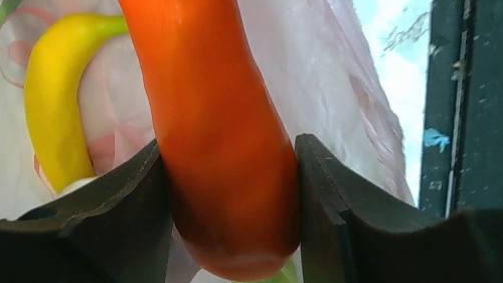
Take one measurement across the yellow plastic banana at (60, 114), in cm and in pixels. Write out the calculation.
Real size ≈ 13.2 cm
Edge pixels: (46, 178), (85, 13)
Size in the image = √((85 - 46)² + (178 - 13)²) = 170 px
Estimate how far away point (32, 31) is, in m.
0.297
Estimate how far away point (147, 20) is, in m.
0.106
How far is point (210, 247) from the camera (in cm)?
12.3
